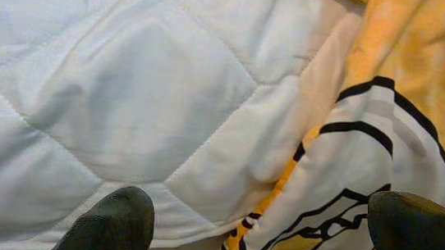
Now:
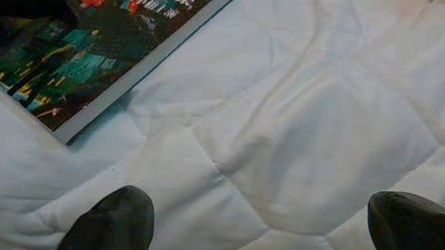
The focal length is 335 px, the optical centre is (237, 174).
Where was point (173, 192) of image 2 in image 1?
out of view
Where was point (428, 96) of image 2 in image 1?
[244, 37]
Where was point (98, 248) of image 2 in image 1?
on the gripper
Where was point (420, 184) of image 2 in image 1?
[244, 121]
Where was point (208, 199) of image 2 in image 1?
[26, 158]
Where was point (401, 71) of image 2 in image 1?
[218, 13]
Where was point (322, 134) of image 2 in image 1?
[142, 78]
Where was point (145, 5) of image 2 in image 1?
out of view
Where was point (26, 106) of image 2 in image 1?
out of view
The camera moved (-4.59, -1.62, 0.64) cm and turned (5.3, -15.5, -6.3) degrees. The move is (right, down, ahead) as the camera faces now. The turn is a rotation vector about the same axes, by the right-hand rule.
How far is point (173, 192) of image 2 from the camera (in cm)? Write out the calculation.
In image 1: out of view, so can't triangulate
Depth ≈ 20.4 cm
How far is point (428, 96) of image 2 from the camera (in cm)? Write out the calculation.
In image 1: (244, 37)
Lens distortion: small
Corrected for the turn = (244, 37) rotated by (-5.3, 15.5, 6.3) degrees = (349, 73)
Disparity in x = 349 - 428 = -79 px
Pixels from centre = 349 - 237 = 112 px
Depth = (focal length * move right - pixels from centre * move ahead) / disparity = (335 * (-4.59) - 112 * 0.64) / (-79) = (-1537.65 - 71.68) / (-79) = -1609.33 / (-79) = 20.4 cm
